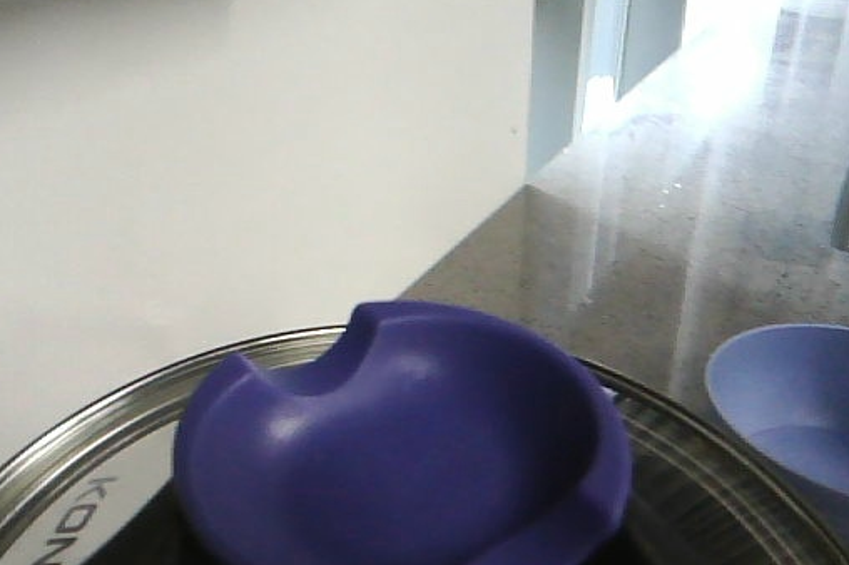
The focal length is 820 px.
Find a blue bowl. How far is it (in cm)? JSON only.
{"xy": [421, 478], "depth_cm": 11.5}
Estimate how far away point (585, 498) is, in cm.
10.0
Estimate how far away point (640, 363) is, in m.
0.55
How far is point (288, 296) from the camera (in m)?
0.50
